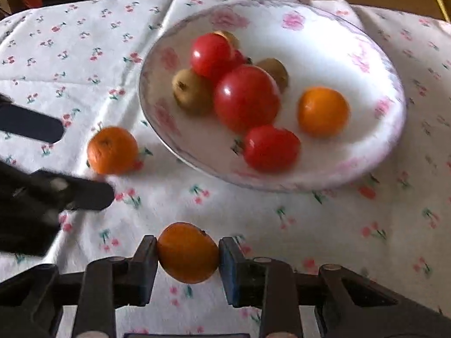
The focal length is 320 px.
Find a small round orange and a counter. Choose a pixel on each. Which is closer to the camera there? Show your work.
Small round orange: pixel (189, 252), depth ≈ 12.9 cm
Counter: pixel (400, 237), depth ≈ 15.6 cm
Depths: 12.9 < 15.6
Answer: small round orange
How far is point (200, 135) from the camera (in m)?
0.198
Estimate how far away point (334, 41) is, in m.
0.222
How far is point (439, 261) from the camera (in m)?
0.140
